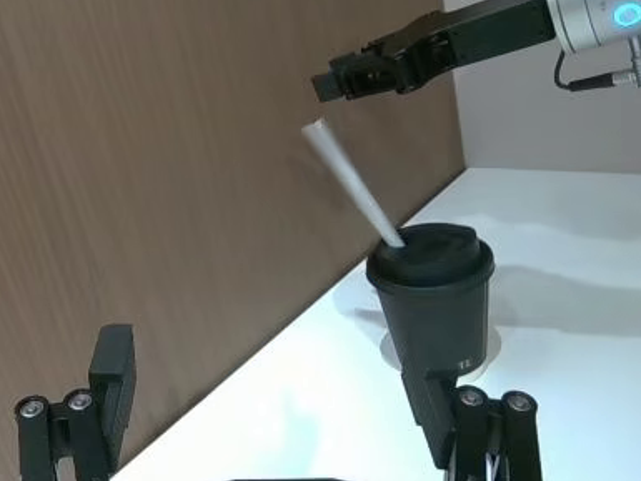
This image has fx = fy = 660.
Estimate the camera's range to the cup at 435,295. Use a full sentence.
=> The distance between the lens and the cup at 435,295 is 45.4 centimeters.
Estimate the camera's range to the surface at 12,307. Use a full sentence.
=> The distance between the lens and the surface at 12,307 is 39.9 centimeters.
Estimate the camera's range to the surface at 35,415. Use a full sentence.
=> The distance between the lens and the surface at 35,415 is 15.1 centimeters.
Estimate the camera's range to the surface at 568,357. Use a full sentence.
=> The distance between the lens and the surface at 568,357 is 52.1 centimeters.
